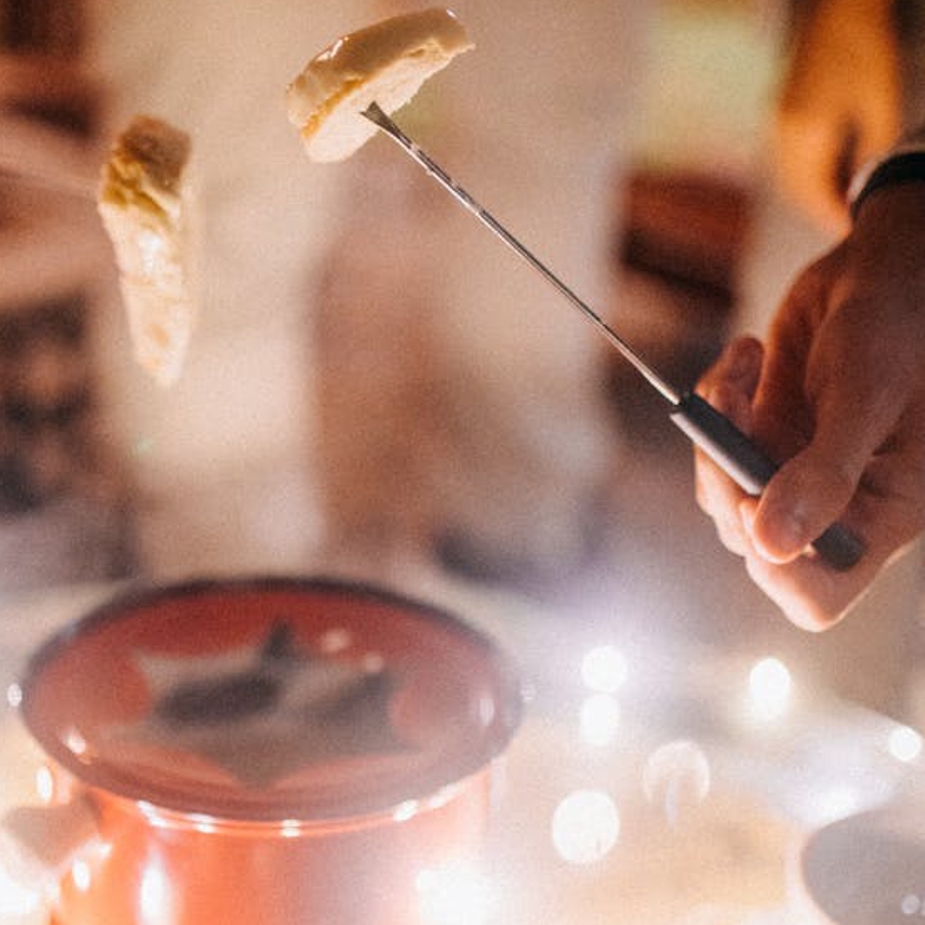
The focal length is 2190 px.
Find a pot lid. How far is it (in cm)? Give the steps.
Location: (271, 698)
Opposite edges: (19, 698), (519, 701)
Size in the image = sqrt((519 - 19)^2 + (701 - 698)^2) = 500 px
Physical size ≈ 17.9 cm
Depth = focal length * physical size / size in the image = 2190 * 17.9 / 500 = 78.4 cm
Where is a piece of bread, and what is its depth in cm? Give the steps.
Location: (153, 238)
Opposite edges: (141, 114), (164, 382)
Size in the image = sqrt((164 - 141)^2 + (382 - 114)^2) = 269 px
Physical size ≈ 9.5 cm
Depth = focal length * physical size / size in the image = 2190 * 9.5 / 269 = 77.3 cm
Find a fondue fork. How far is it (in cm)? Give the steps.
Location: (679, 400)
Opposite edges: (367, 107), (855, 562)
Size in the image = sqrt((855 - 367)^2 + (562 - 107)^2) = 667 px
Physical size ≈ 21.8 cm
Depth = focal length * physical size / size in the image = 2190 * 21.8 / 667 = 71.6 cm
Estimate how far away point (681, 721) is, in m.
0.99
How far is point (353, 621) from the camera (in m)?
0.84
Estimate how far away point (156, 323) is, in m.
0.82
